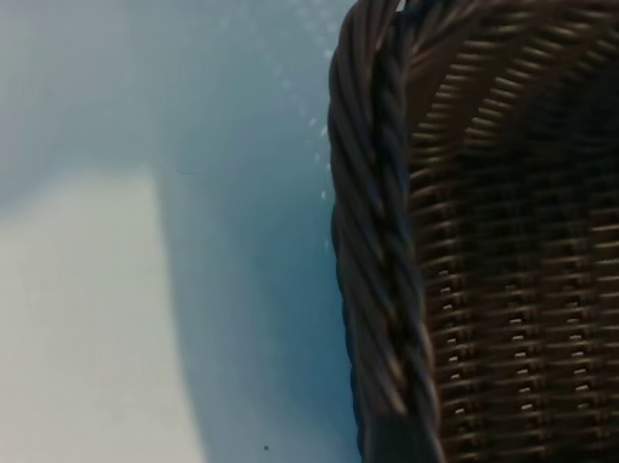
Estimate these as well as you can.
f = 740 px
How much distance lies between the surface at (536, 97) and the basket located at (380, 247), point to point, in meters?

0.093 metres.

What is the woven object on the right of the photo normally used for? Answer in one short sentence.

It is normally used for holding, storing or carrying things.

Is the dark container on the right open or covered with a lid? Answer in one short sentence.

It is open, with its inside visible.

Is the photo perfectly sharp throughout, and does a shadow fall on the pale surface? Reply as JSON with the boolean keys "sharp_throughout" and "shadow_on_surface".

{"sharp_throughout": false, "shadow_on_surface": true}

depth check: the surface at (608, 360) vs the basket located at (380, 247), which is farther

The surface at (608, 360).

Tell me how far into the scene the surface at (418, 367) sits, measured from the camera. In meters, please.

0.145 metres.

